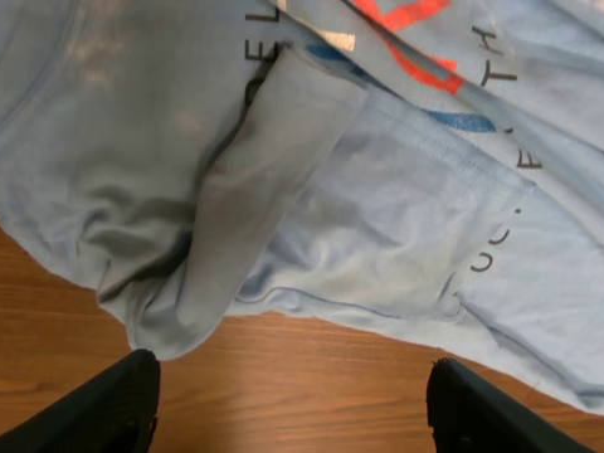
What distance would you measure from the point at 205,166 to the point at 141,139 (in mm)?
32

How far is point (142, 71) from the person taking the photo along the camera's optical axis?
0.176 m

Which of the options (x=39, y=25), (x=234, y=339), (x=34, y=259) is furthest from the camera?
(x=234, y=339)

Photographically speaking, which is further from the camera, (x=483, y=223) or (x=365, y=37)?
(x=483, y=223)

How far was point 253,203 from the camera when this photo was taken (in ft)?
0.673

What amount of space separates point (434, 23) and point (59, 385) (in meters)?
0.310

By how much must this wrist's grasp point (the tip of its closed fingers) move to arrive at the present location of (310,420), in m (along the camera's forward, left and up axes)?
(0.212, -0.008, -0.113)

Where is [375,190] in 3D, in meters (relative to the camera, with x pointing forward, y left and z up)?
(0.212, -0.038, 0.019)

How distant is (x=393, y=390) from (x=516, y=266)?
4.93 inches

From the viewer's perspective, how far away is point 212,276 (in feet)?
0.698

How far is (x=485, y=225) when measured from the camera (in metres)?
0.227

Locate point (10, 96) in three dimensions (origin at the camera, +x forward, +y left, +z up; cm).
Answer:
(17.7, 12.9, 5.8)

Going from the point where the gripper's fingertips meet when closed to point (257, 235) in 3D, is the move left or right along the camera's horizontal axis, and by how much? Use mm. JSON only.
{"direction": "left", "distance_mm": 21}

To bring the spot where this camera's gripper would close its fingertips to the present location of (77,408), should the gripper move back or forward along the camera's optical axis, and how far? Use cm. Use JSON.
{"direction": "back", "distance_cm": 3.1}

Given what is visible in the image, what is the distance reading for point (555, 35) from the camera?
0.178m

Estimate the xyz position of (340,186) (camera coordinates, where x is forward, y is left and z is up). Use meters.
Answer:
(0.210, -0.020, 0.020)

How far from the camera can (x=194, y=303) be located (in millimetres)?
216

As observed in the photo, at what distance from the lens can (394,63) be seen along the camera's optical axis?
18.0cm

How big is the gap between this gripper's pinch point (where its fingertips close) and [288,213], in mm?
127

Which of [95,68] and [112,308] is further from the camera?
[112,308]

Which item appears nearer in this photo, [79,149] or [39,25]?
[39,25]

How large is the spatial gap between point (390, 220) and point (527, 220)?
0.254 feet

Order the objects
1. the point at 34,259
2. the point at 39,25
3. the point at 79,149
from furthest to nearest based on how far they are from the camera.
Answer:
the point at 34,259, the point at 79,149, the point at 39,25

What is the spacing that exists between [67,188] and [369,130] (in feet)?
0.496

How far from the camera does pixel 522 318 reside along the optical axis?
26.5 cm

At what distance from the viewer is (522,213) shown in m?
0.224

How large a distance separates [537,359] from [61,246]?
0.315 m
